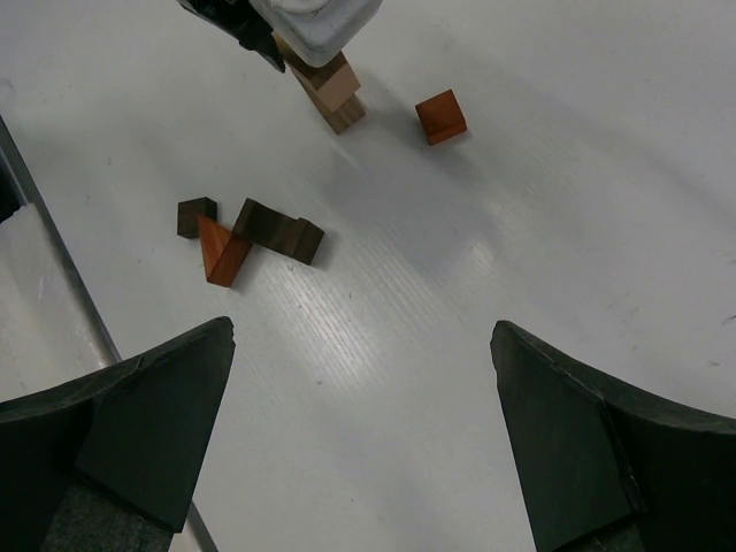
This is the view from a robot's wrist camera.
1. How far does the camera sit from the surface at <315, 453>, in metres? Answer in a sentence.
The distance between the camera and the surface at <315, 453> comes out to 0.325 meters.
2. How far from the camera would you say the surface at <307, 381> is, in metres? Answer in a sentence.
In this image, the depth of the surface at <307, 381> is roughly 0.337 meters.
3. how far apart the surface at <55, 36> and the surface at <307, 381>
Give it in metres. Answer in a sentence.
Taking depth into account, the surface at <55, 36> and the surface at <307, 381> are 0.494 meters apart.
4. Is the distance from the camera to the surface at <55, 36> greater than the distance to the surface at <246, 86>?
yep
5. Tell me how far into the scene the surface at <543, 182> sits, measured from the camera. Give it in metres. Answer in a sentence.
Measured from the camera, the surface at <543, 182> is 0.316 meters away.
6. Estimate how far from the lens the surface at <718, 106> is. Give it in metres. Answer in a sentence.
The camera is separated from the surface at <718, 106> by 0.292 meters.
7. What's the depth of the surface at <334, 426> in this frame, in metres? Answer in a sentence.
From the viewpoint of this photo, the surface at <334, 426> is 0.325 meters away.
